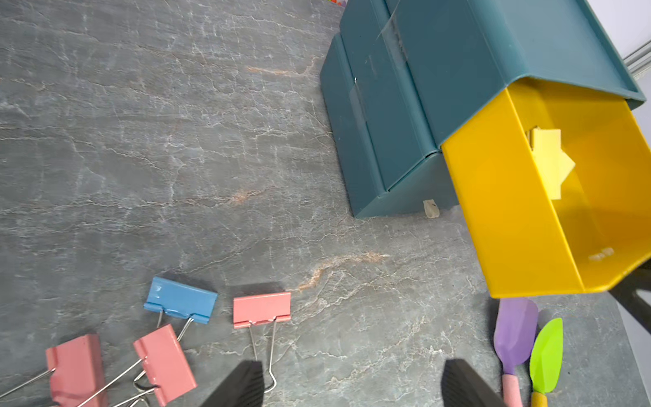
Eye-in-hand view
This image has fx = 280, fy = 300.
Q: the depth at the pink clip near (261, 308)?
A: 25.8 cm
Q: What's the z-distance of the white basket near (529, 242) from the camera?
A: no white basket visible
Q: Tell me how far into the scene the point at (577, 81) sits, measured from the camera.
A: 17.9 cm
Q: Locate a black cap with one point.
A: no black cap visible
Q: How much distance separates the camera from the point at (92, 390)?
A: 20.2 cm
